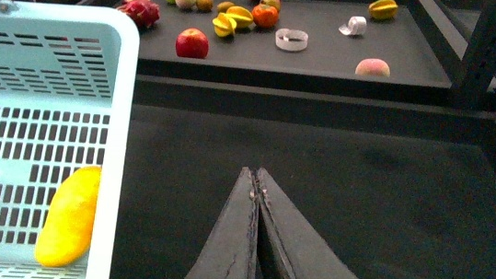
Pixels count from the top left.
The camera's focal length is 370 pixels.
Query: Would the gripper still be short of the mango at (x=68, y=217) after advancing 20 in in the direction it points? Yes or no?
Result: no
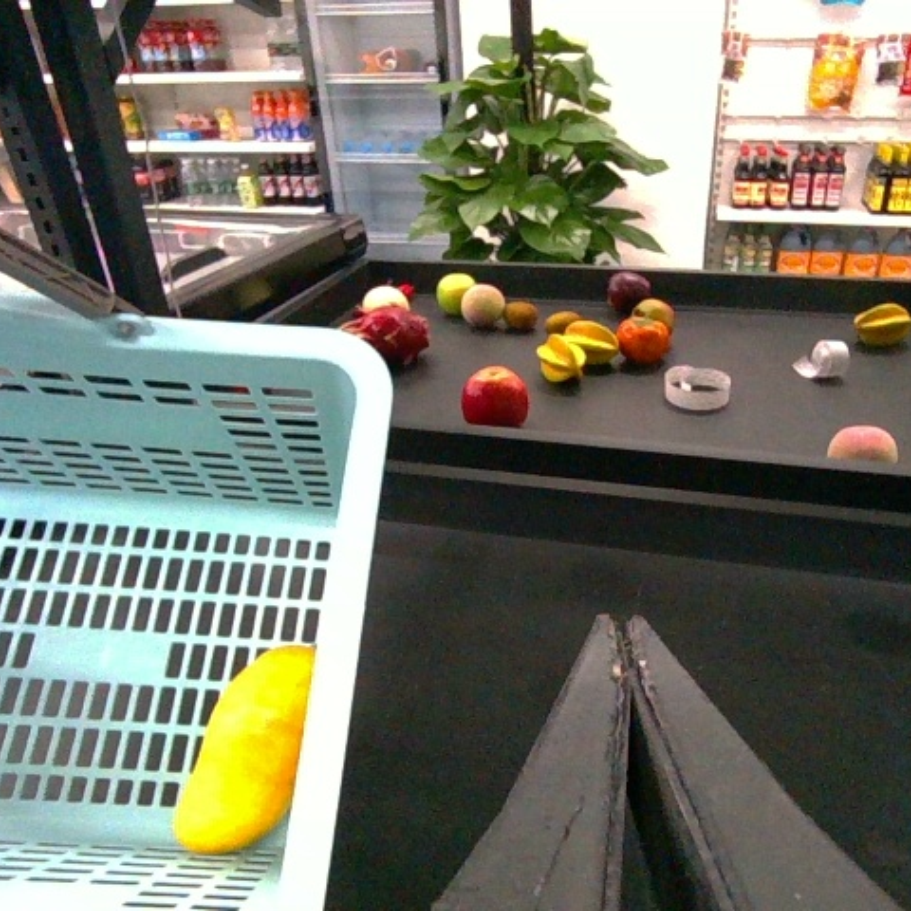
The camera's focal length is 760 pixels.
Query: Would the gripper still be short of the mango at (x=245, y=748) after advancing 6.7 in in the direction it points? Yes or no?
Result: yes
